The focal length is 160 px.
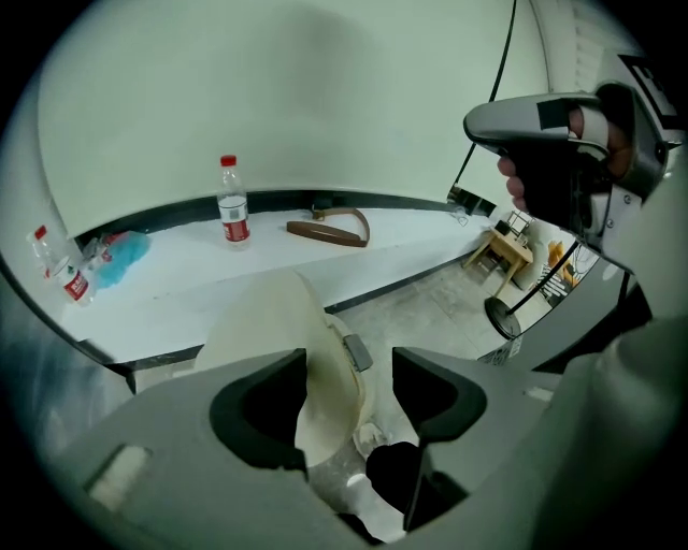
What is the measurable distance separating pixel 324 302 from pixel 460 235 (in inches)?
36.75

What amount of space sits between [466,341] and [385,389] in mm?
594

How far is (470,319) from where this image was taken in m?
0.912

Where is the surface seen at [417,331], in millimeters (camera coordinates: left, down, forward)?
(-385, 306, 789)

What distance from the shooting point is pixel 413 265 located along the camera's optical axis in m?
0.821

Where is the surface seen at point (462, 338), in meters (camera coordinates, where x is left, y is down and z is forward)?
(-0.694, 0.385, 0.793)

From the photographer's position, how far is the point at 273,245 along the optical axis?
1.392 ft

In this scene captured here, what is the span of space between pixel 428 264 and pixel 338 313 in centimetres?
62.2

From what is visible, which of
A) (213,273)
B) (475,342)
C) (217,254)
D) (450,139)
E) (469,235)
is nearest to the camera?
(213,273)

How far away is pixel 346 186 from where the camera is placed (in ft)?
1.719

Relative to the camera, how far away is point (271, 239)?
0.440 m

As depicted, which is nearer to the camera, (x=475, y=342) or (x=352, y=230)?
(x=352, y=230)

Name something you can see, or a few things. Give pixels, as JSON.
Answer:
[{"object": "lid", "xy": [283, 344]}]

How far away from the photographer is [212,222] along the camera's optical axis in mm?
433

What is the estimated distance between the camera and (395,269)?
0.724 m

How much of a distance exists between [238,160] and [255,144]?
5.8 cm

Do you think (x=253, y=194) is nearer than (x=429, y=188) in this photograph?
Yes

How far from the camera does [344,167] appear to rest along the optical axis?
1.536 feet
